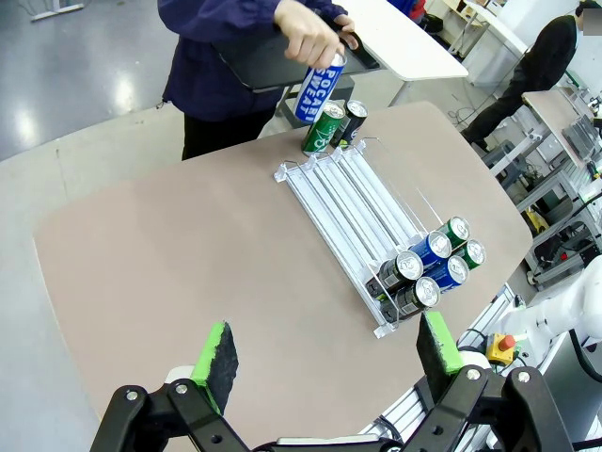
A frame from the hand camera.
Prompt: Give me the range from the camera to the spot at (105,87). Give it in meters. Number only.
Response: 1.71

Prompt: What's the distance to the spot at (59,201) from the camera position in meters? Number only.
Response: 1.32

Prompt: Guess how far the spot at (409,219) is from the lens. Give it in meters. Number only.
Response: 0.75

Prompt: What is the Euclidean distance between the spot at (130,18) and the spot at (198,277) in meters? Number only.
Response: 2.61

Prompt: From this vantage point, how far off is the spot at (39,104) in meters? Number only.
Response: 1.49

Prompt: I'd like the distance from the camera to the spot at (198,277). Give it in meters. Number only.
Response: 0.54

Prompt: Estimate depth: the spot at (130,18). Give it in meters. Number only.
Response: 2.09

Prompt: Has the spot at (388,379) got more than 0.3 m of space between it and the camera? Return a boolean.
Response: True

